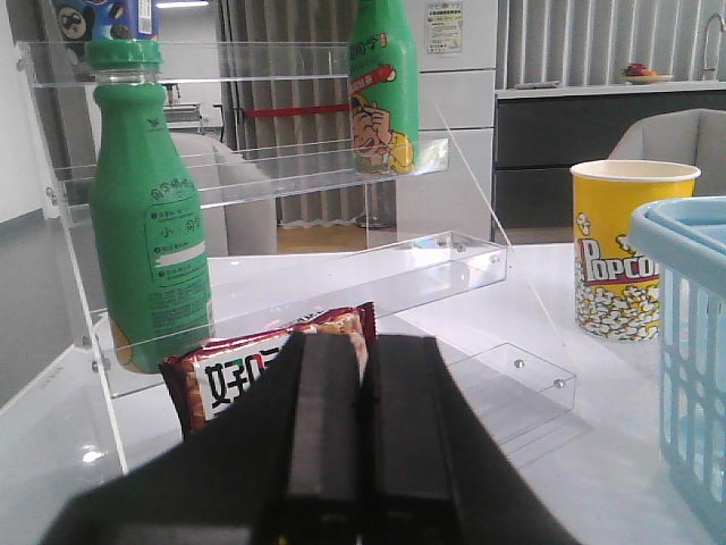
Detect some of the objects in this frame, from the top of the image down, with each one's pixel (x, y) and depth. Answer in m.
green bottle: [383, 76], 0.486 m
beige chair: [693, 136], 1.614 m
green bottle: [146, 214], 0.331 m
light blue plastic basket: [686, 237], 0.307 m
yellow popcorn bucket: [616, 285], 0.573 m
red snack bag: [203, 383], 0.322 m
clear acrylic shelf: [513, 391], 0.510 m

